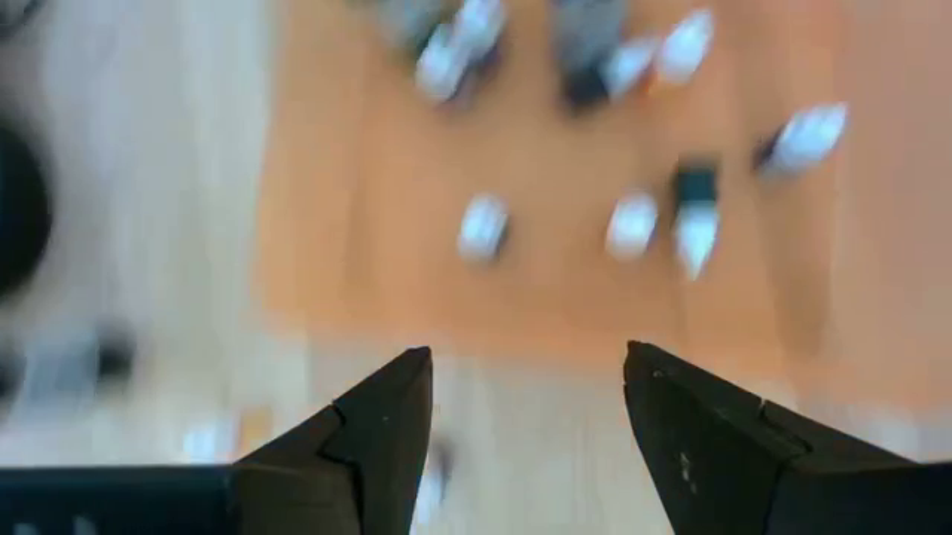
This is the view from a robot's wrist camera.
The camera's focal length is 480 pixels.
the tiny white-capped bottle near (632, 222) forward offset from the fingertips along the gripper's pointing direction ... 105 mm
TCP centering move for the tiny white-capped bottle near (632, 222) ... right: 55 mm; up: 5 mm
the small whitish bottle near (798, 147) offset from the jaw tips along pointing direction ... 95 mm
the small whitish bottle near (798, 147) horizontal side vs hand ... right
